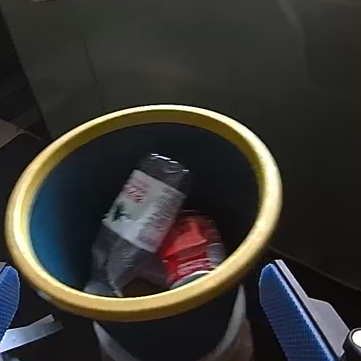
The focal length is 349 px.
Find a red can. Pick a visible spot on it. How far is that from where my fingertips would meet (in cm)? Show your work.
Where the fingertips would meet: pixel (136, 274), depth: about 12.9 cm
Red can: pixel (192, 246), depth: about 34.8 cm
Ahead = object depth - fingertip depth = 34.8 - 12.9 = 21.9 cm
Right of the fingertips: about 5.9 cm
Down from the fingertips: about 3.4 cm
Total distance = sqrt(ahead^2 + right^2 + down^2) = sqrt(21.9^2 + 5.9^2 + 3.4^2) = 22.9 cm
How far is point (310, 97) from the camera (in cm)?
51.7
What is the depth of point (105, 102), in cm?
94.6
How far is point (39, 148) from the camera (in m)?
1.512
